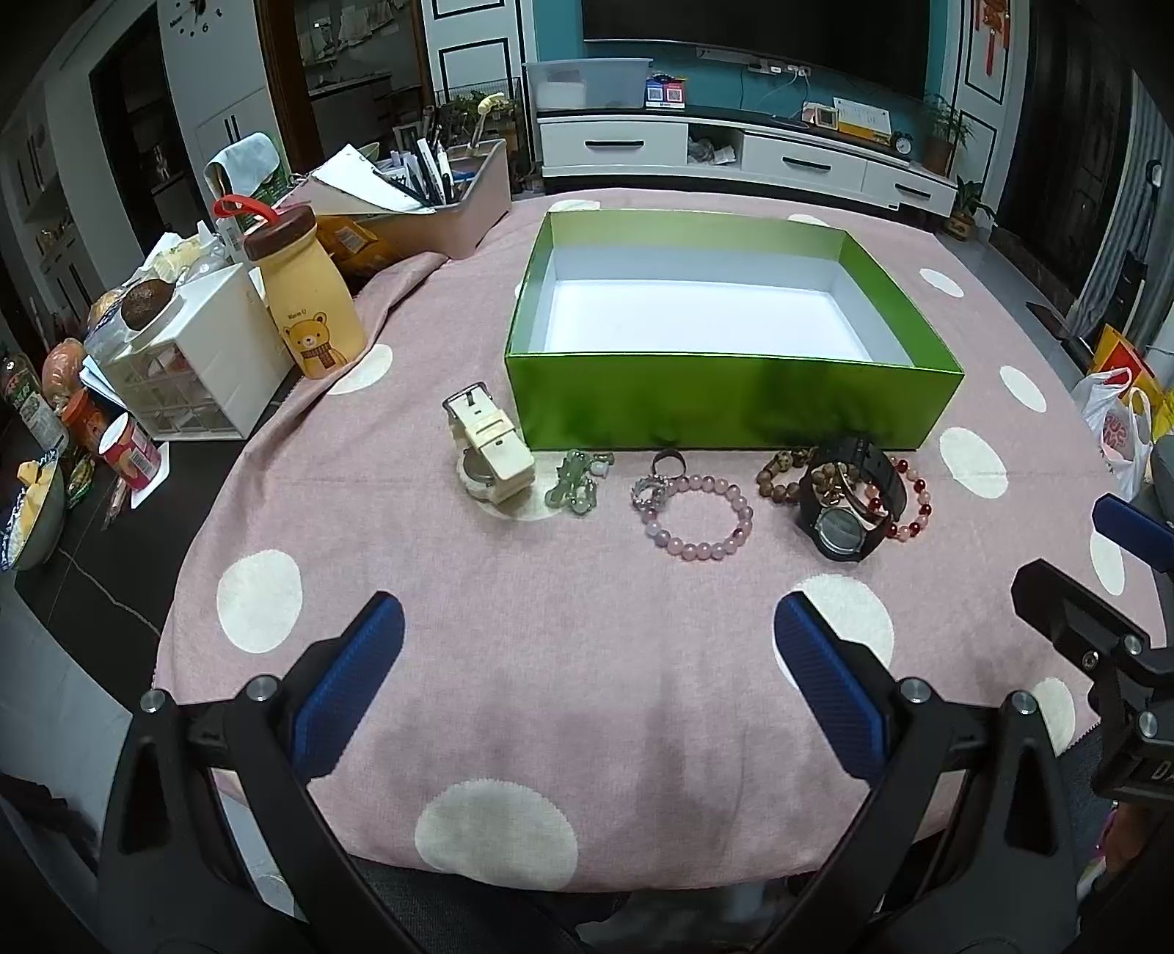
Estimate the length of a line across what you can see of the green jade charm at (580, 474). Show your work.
Actual span ≈ 3.6 cm
Edge pixels: (567, 510), (589, 453)
Span in pixels = √((589 − 567)² + (510 − 453)²) = 61 px
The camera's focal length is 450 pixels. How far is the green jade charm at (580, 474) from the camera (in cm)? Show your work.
Distance = focal length × actual span ÷ span in pixels = 450 × 3.6 ÷ 61 = 26.6 cm
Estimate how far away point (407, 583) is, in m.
0.23
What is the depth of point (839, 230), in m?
0.33
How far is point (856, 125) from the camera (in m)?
1.42
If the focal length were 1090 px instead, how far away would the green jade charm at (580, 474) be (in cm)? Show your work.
Distance = focal length × actual span ÷ span in pixels = 1090 × 3.6 ÷ 61 = 64.3 cm
